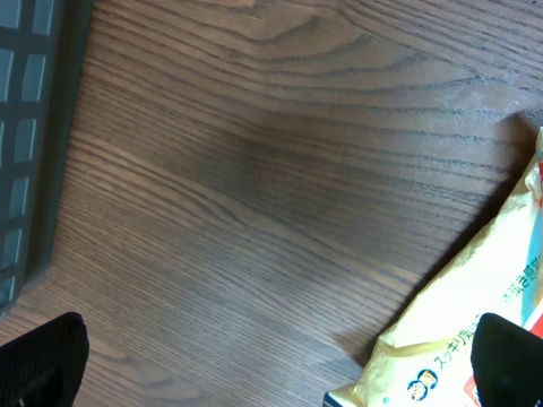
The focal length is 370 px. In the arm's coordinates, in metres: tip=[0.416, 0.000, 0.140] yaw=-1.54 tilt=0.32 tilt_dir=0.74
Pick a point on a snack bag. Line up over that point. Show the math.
Snack bag: at (539, 271)
Where the gripper would land: (319, 209)
Error right in the image: about 0.116 m
Error up in the image: about -0.018 m
Image right, in the arm's axes = (cos(yaw), sin(yaw)) = (cos(-1.54), sin(-1.54)) = (0.031, -1.000)
Image up, in the arm's axes = (-sin(yaw), cos(yaw)) = (1.000, 0.031)
Move = error right * image right + error up * image up = 0.116 * (0.031, -1.000) + (-0.018) * (1.000, 0.031) = (-0.014, -0.117) m
New position = tip + move = (0.416, 0.000) + (-0.014, -0.117) = (0.402, -0.117) m
Length of the move = sqrt((-0.014)^2 + (-0.117)^2) = 0.118 m
Already lined up (within 0.02 m)? 0.118 >= 0.02, so no
